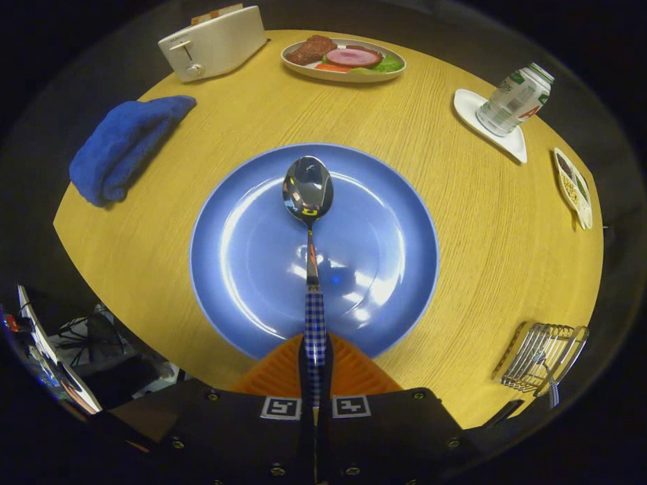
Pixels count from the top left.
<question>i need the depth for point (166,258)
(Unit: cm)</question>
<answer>Roughly 19.7 centimetres.</answer>
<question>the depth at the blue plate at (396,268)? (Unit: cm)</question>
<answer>The camera is 18.7 centimetres from the blue plate at (396,268).</answer>
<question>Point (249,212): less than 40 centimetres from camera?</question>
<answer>yes</answer>
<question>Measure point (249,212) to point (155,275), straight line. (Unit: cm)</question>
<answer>13.5 centimetres or so.</answer>
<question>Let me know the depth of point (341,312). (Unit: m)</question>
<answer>0.182 metres.</answer>
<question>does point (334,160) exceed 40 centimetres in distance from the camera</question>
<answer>no</answer>
